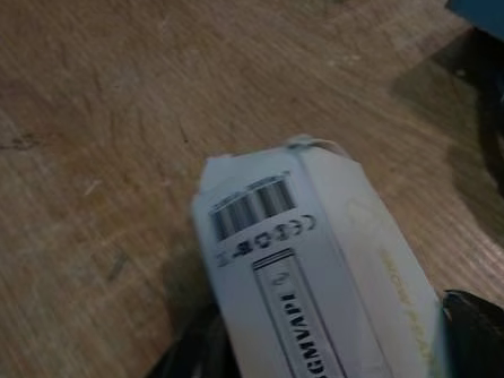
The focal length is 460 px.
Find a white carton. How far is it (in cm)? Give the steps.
Pixel: (328, 300)
Opposite edges: (242, 374), (440, 309)
Apparent span = √((440 - 242)² + (374 - 309)²) = 208 px
Physical span ≈ 4.4 cm
Distance = focal length × physical span / apparent span = 460 × 4.4 / 208 = 9.7 cm
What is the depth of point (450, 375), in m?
0.093
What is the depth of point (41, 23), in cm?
16.0
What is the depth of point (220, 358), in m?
0.090
